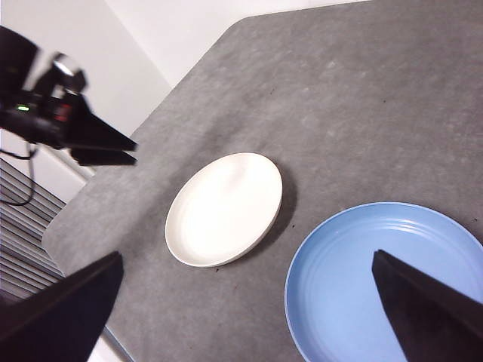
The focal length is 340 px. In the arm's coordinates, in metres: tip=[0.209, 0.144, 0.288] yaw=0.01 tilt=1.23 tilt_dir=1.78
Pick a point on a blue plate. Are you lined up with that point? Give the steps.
Blue plate: at (337, 320)
Going straight down, the gripper lands: below the image
Error right in the image ≈ -0.033 m
Error up in the image ≈ 0.084 m
Image right, in the arm's axes = (cos(yaw), sin(yaw)) = (cos(0.01), sin(0.01)) = (1.000, 0.010)
Image up, in the arm's axes = (-sin(yaw), cos(yaw)) = (-0.010, 1.000)
Move = error right × image right + error up × image up = -0.033 × (1.000, 0.010) + 0.084 × (-0.010, 1.000) = (-0.034, 0.084) m
Target = tip + move = (0.209, 0.144) + (-0.034, 0.084) = (0.175, 0.228) m
Distance to move = √((-0.034)² + 0.084²) = 0.091 m
Lined up (within 0.02 m)? 0.091 ≥ 0.02, so no
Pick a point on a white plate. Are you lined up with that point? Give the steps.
White plate: at (222, 213)
Going straight down, the gripper lands: below the image
Error right in the image ≈ -0.172 m
Error up in the image ≈ 0.272 m
Image right, in the arm's axes = (cos(yaw), sin(yaw)) = (cos(0.01), sin(0.01)) = (1.000, 0.010)
Image up, in the arm's axes = (-sin(yaw), cos(yaw)) = (-0.010, 1.000)
Move = error right × image right + error up × image up = -0.172 × (1.000, 0.010) + 0.272 × (-0.010, 1.000) = (-0.175, 0.270) m
Target = tip + move = (0.209, 0.144) + (-0.175, 0.270) = (0.034, 0.414) m
Distance to move = √((-0.175)² + 0.270²) = 0.322 m
Lined up (within 0.02 m)? 0.322 ≥ 0.02, so no
